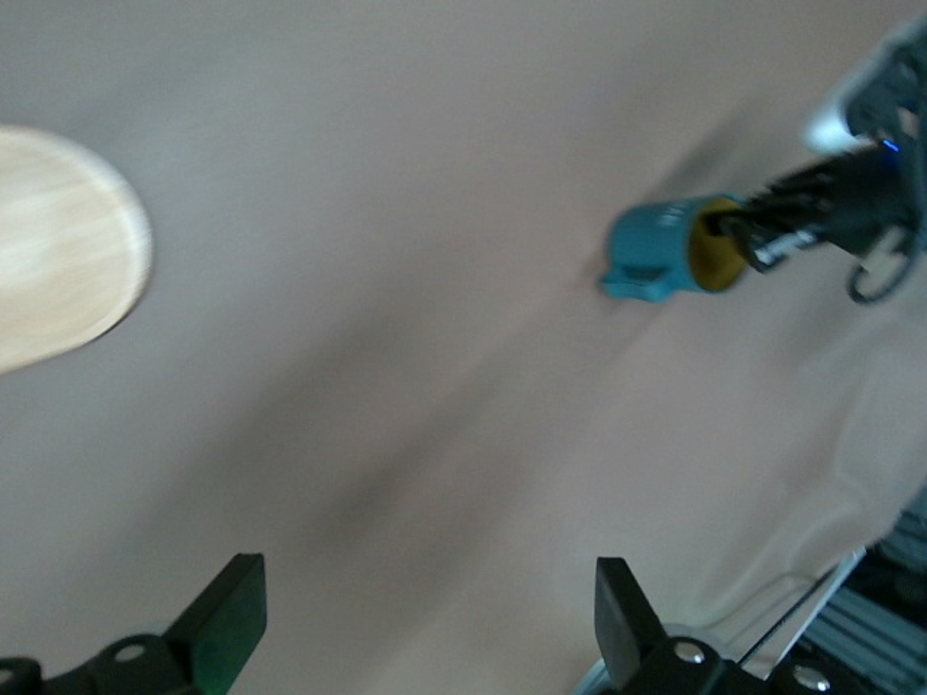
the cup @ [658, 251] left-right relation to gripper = right
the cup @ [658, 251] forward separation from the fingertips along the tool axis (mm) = 300
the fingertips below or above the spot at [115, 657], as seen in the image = above
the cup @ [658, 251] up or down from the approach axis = up
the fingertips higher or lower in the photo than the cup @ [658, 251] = lower
